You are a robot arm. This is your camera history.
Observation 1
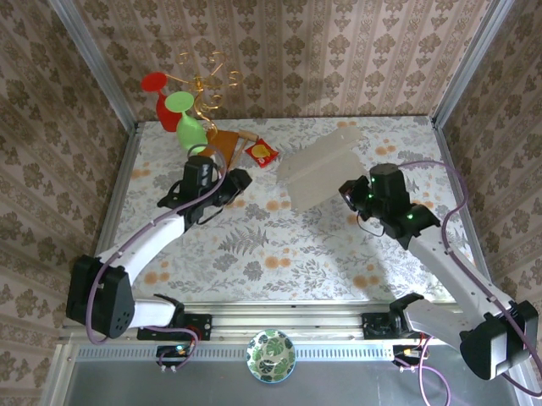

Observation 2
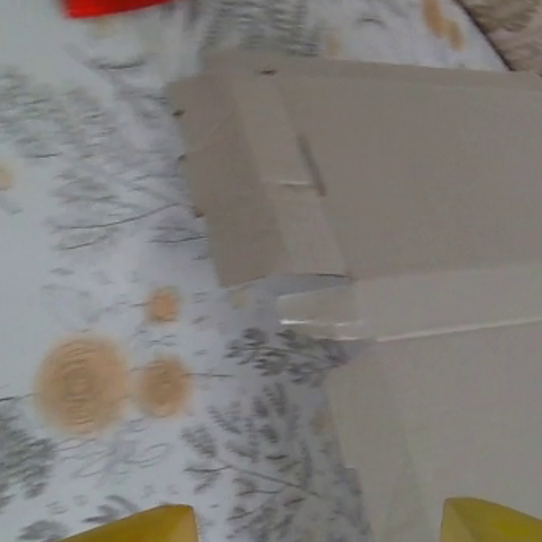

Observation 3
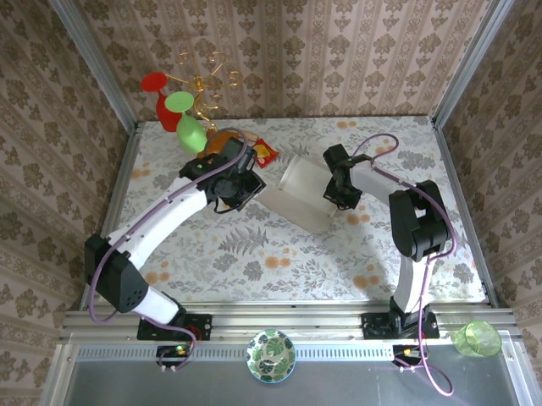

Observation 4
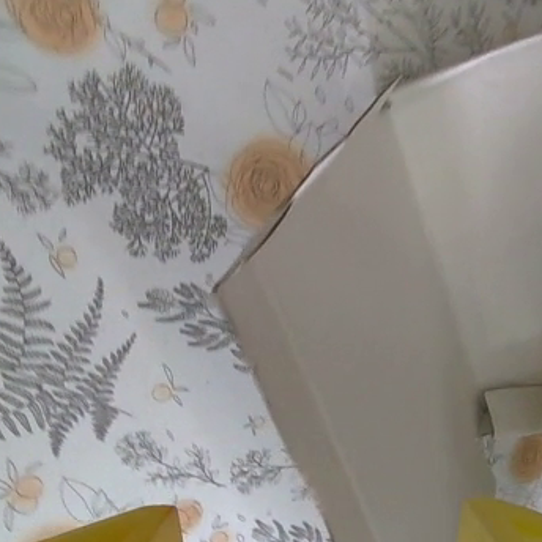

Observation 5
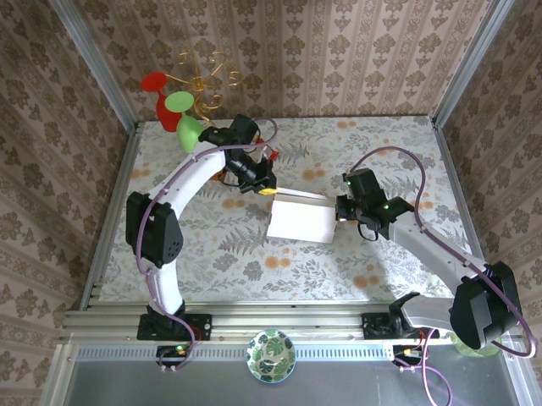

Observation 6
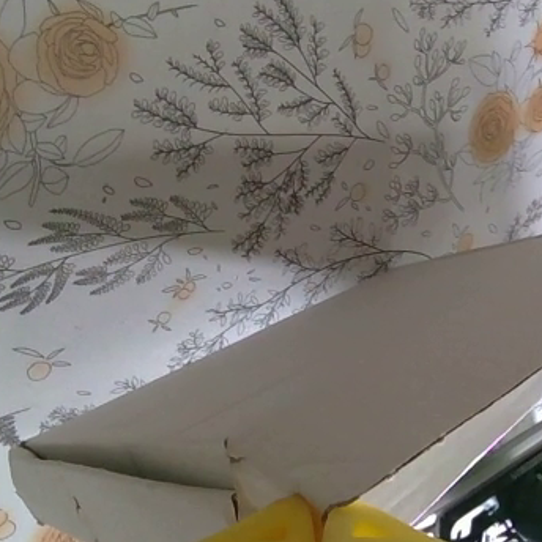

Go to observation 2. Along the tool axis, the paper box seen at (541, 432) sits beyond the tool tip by 5.4 in.
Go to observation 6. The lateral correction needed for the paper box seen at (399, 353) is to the right.
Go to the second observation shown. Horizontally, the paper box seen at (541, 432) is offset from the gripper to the right.
